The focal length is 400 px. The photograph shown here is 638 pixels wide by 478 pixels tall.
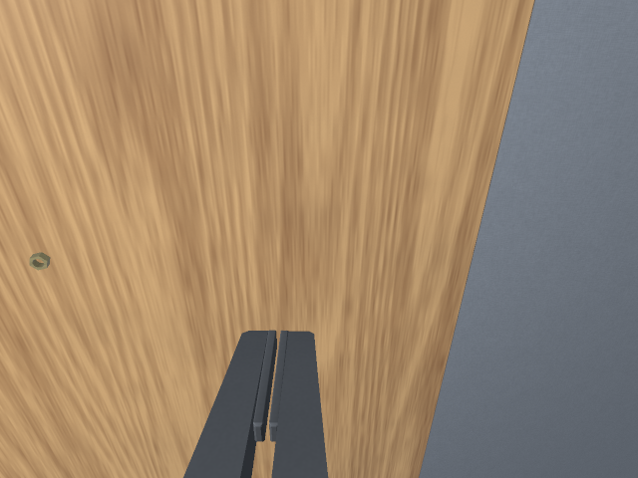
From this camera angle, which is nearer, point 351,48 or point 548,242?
point 351,48

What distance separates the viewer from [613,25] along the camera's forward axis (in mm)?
858

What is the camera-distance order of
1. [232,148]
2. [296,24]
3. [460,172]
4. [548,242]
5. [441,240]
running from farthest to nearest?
[548,242]
[441,240]
[460,172]
[232,148]
[296,24]

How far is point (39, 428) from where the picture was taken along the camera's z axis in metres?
0.333

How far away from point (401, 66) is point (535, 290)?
120.5cm

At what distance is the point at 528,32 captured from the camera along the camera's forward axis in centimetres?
83.6

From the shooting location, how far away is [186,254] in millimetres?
273

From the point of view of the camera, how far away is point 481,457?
1700mm

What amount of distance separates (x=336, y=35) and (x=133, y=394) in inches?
12.25

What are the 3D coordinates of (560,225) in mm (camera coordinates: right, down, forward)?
(674, -38, 1119)

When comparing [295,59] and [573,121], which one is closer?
[295,59]

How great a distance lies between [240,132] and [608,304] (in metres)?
1.508

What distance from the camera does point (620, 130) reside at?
0.995m

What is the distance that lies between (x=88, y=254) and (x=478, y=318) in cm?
121.2

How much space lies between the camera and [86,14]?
196 millimetres

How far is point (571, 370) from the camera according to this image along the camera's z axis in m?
1.487

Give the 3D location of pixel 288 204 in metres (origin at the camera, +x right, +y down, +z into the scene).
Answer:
(-0.020, -0.023, 0.267)
